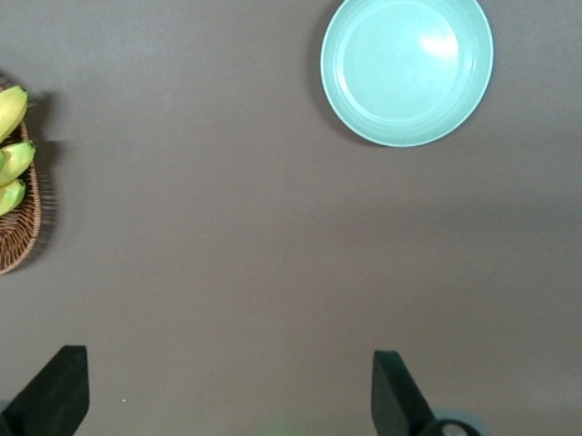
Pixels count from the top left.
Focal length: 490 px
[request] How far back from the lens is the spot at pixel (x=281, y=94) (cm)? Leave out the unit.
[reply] 58.9
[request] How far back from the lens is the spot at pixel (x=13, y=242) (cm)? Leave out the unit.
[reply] 61.0
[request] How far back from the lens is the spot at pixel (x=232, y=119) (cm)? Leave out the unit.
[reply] 59.5
